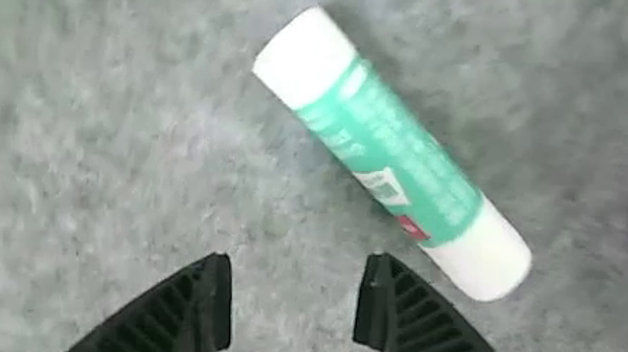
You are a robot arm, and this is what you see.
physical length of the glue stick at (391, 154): 0.09 meters.
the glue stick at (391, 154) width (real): 0.02 meters.
